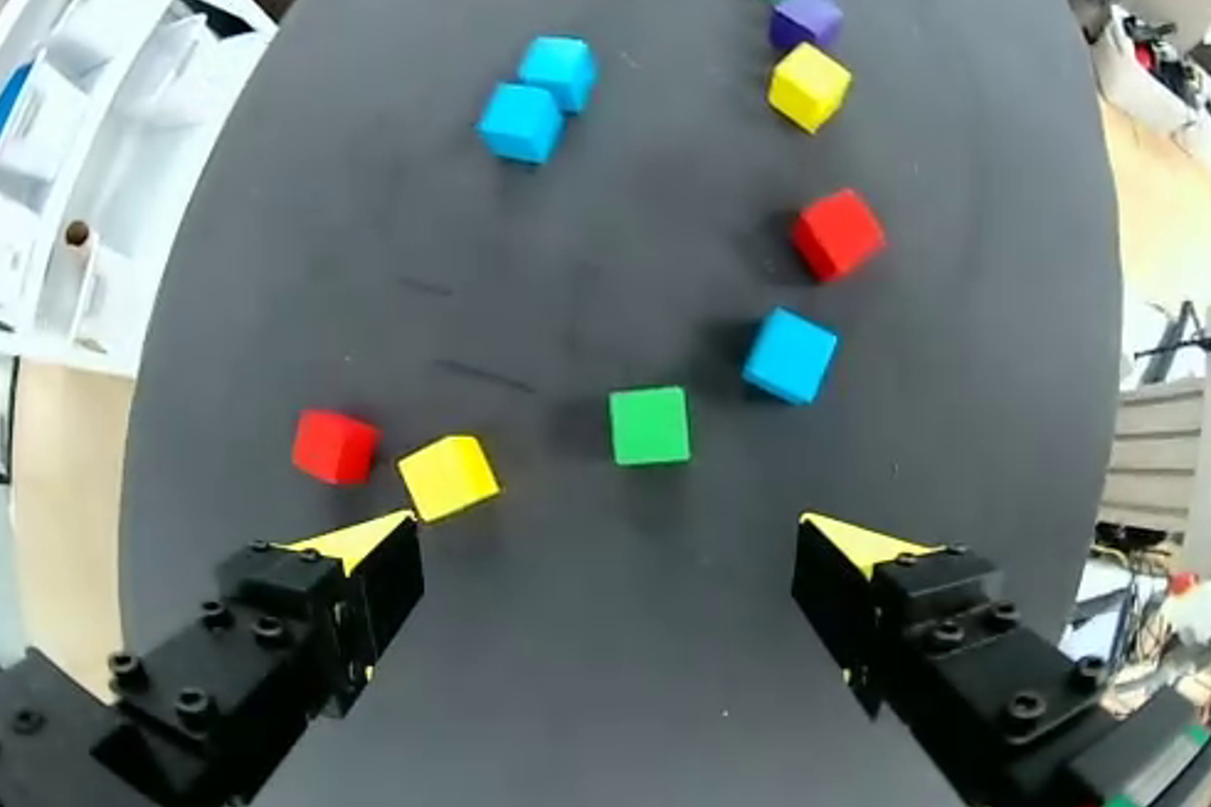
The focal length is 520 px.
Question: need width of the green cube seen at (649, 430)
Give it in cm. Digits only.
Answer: 3

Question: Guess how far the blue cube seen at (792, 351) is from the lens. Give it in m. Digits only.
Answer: 0.20

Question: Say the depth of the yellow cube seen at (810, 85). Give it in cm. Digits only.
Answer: 22

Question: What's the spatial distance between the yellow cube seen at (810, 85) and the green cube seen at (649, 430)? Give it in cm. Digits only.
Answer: 18

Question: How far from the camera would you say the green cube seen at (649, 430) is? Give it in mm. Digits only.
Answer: 206

